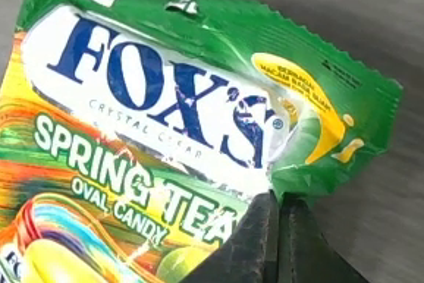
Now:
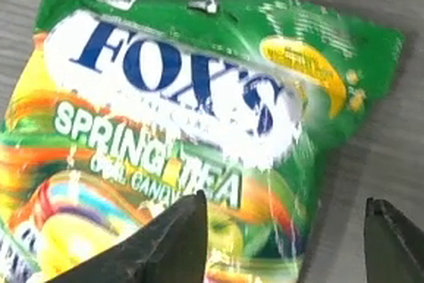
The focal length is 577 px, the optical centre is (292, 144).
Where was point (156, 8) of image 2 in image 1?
moved
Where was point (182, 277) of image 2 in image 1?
on the gripper
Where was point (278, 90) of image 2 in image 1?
moved
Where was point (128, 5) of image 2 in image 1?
moved
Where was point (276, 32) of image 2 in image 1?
moved
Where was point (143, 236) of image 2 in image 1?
on the gripper
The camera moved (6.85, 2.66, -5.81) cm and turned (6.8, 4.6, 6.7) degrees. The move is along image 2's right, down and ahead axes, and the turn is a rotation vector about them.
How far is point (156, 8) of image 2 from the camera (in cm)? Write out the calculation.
In image 1: it moved, so can't triangulate
Depth ≈ 19.3 cm
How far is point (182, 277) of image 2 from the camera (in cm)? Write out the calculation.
In image 1: it moves with the camera, so can't triangulate
Depth ≈ 11.9 cm
